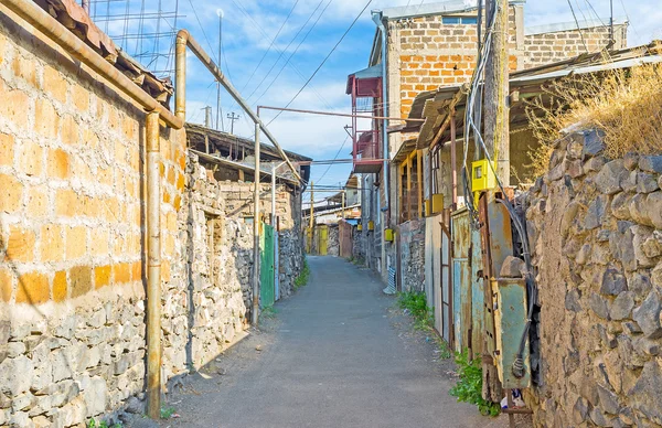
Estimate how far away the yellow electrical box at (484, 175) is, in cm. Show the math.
Endpoints: (483, 159), (483, 191)
Actual size ≈ 33.3 cm
Size in the image = 191 - 159 = 32 px
Focal length ≈ 580 px
Depth = focal length · actual size / size in the image = 580 · 33.3 / 32 = 603.6 cm
